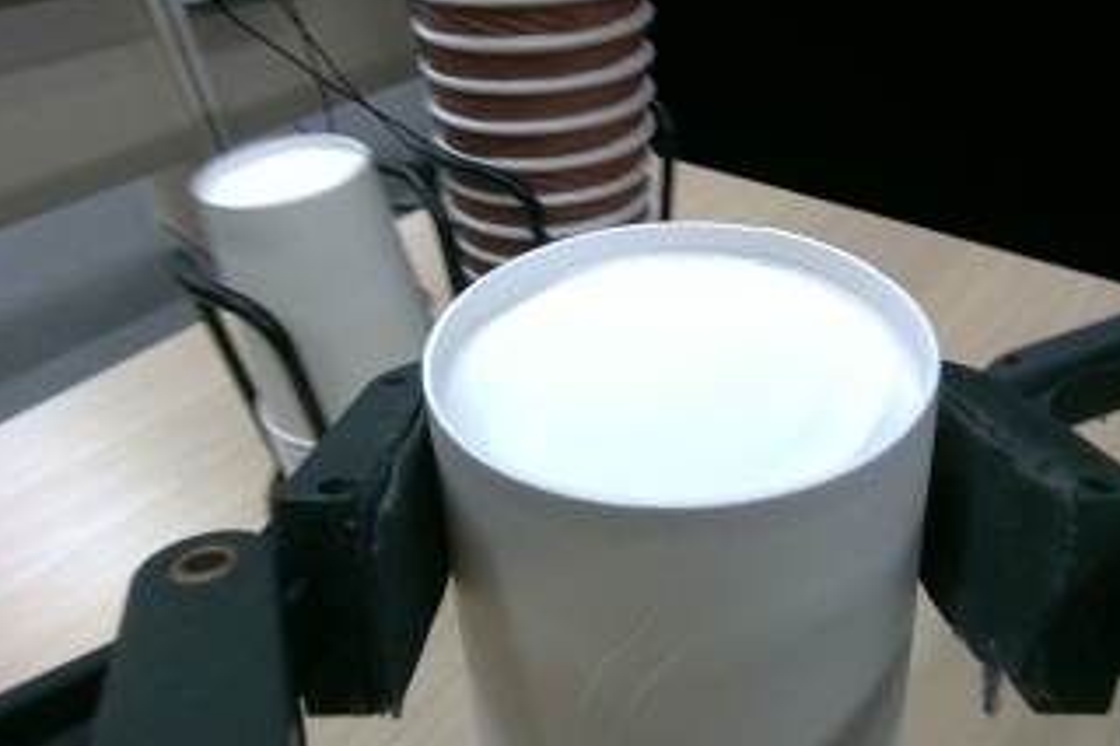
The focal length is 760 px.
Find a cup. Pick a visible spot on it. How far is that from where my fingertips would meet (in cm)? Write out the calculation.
Where the fingertips would meet: at (680, 405), depth ≈ 11.4 cm
Cup: at (680, 376), depth ≈ 8.6 cm
Forward = object depth − fingertip depth = 8.6 − 11.4 = -2.8 cm
Right of the fingertips ≈ -0.2 cm
Down from the fingertips ≈ -0.5 cm
Straight-line distance = √(forward² + right² + down²) = √((-2.8)² + (-0.2)² + (-0.5)²) = 2.9 cm
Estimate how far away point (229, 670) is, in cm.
5.5
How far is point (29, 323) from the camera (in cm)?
158.9
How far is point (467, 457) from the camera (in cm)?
7.5
